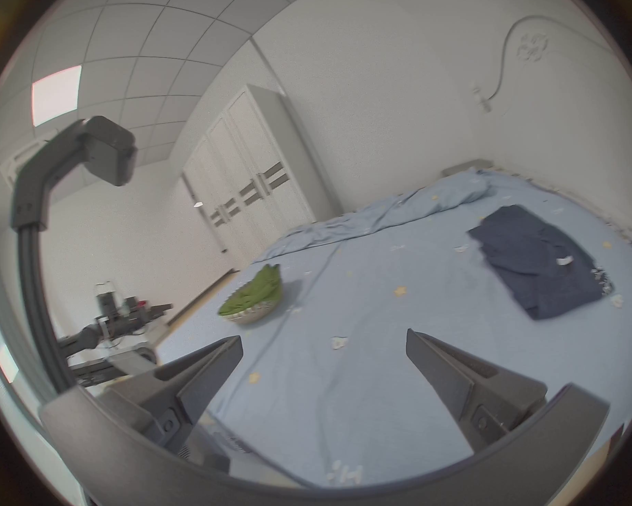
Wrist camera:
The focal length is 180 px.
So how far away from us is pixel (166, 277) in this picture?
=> Around 2.50 meters.
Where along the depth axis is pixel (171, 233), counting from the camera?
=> Around 2.69 meters.
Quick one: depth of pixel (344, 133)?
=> Around 1.58 meters.
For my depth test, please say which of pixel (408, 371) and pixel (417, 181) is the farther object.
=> Pixel (417, 181).
